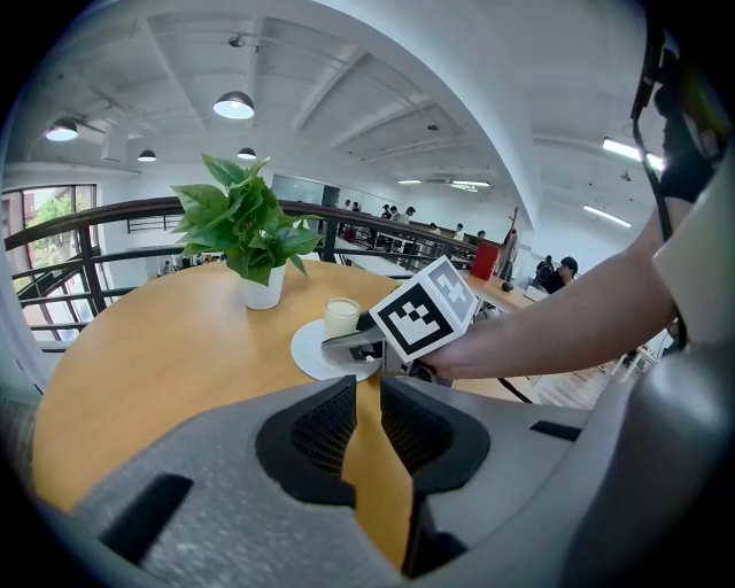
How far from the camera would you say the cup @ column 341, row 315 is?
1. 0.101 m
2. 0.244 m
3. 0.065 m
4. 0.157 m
2
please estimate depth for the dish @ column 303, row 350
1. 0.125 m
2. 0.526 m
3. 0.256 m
3
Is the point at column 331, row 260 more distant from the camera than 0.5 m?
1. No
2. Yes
2
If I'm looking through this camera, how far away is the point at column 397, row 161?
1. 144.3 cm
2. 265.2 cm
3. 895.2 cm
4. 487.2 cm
4
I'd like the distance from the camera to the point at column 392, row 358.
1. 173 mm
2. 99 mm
1
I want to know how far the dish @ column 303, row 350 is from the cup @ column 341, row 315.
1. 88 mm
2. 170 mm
1
